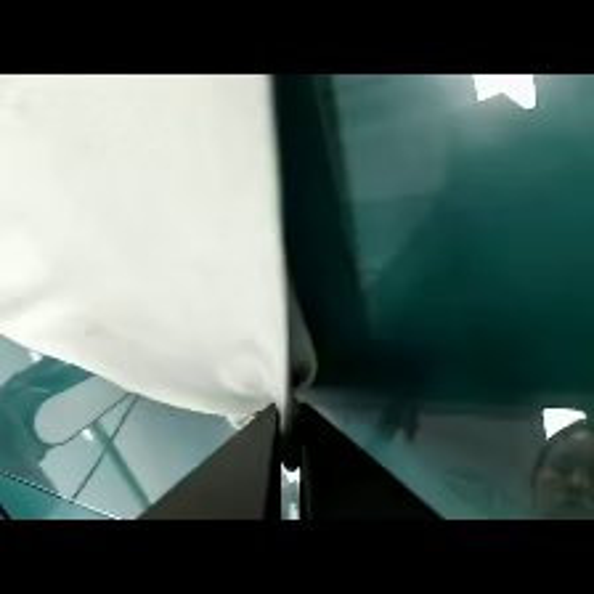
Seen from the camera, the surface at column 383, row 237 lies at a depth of 12.6 cm.
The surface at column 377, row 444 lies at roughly 16.6 cm from the camera.
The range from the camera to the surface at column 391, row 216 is 12.2 cm.
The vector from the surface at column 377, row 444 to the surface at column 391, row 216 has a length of 7.0 cm.
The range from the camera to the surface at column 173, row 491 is 11.3 cm.
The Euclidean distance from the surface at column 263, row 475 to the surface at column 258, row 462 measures 0.6 cm.
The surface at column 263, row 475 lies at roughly 12.0 cm from the camera.
